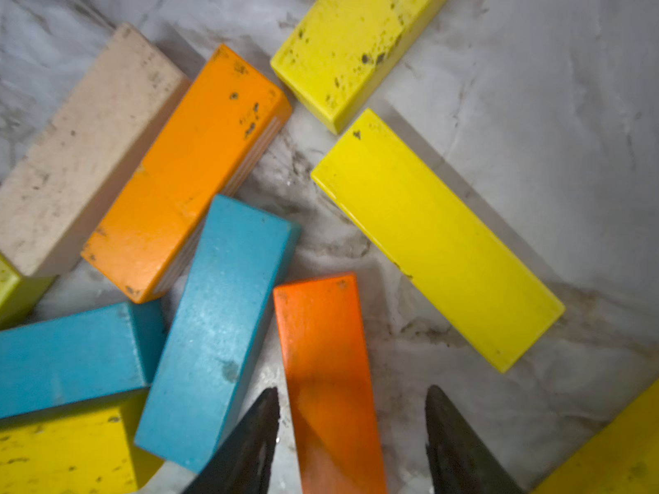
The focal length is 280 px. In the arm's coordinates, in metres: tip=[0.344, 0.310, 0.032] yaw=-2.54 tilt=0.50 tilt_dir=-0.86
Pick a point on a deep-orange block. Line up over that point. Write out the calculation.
Deep-orange block: at (327, 364)
Where the gripper would land: (354, 403)
Gap right in the picture ≈ -0.008 m
Gap up in the picture ≈ 0.014 m
Picture right, in the arm's axes = (cos(yaw), sin(yaw)) = (cos(-2.54), sin(-2.54)) = (-0.824, -0.566)
Picture up, in the arm's axes = (-sin(yaw), cos(yaw)) = (0.566, -0.824)
Move = gap right × picture right + gap up × picture up = -0.008 × (-0.824, -0.566) + 0.014 × (0.566, -0.824) = (0.015, -0.007) m
New position = tip + move = (0.344, 0.310) + (0.015, -0.007) = (0.359, 0.303) m
Distance to move = √(0.015² + (-0.007)²) = 0.017 m
Lined up before moving (within 0.02 m)? 0.017 < 0.02, so yes
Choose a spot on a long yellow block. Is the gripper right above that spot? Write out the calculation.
Long yellow block: at (433, 239)
Where the gripper would land: (354, 403)
Gap right in the picture ≈ 0.026 m
Gap up in the picture ≈ 0.052 m
Picture right, in the arm's axes = (cos(yaw), sin(yaw)) = (cos(-2.54), sin(-2.54)) = (-0.824, -0.566)
Picture up, in the arm's axes = (-sin(yaw), cos(yaw)) = (0.566, -0.824)
Move = gap right × picture right + gap up × picture up = 0.026 × (-0.824, -0.566) + 0.052 × (0.566, -0.824) = (0.008, -0.058) m
New position = tip + move = (0.344, 0.310) + (0.008, -0.058) = (0.352, 0.252) m
Distance to move = √(0.008² + (-0.058)²) = 0.059 m
Lined up (within 0.02 m)? 0.059 ≥ 0.02, so no
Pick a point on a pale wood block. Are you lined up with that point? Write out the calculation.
Pale wood block: at (78, 150)
Where the gripper would land: (354, 403)
Gap right in the picture ≈ -0.097 m
Gap up in the picture ≈ 0.081 m
Picture right, in the arm's axes = (cos(yaw), sin(yaw)) = (cos(-2.54), sin(-2.54)) = (-0.824, -0.566)
Picture up, in the arm's axes = (-sin(yaw), cos(yaw)) = (0.566, -0.824)
Move = gap right × picture right + gap up × picture up = -0.097 × (-0.824, -0.566) + 0.081 × (0.566, -0.824) = (0.126, -0.012) m
New position = tip + move = (0.344, 0.310) + (0.126, -0.012) = (0.470, 0.298) m
Distance to move = √(0.126² + (-0.012)²) = 0.127 m
Lined up (within 0.02 m)? 0.127 ≥ 0.02, so no
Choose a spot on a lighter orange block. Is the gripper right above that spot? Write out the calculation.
Lighter orange block: at (185, 171)
Where the gripper would land: (354, 403)
Gap right in the picture ≈ -0.058 m
Gap up in the picture ≈ 0.074 m
Picture right, in the arm's axes = (cos(yaw), sin(yaw)) = (cos(-2.54), sin(-2.54)) = (-0.824, -0.566)
Picture up, in the arm's axes = (-sin(yaw), cos(yaw)) = (0.566, -0.824)
Move = gap right × picture right + gap up × picture up = -0.058 × (-0.824, -0.566) + 0.074 × (0.566, -0.824) = (0.090, -0.028) m
New position = tip + move = (0.344, 0.310) + (0.090, -0.028) = (0.434, 0.282) m
Distance to move = √(0.090² + (-0.028)²) = 0.094 m
Lined up (within 0.02 m)? 0.094 ≥ 0.02, so no
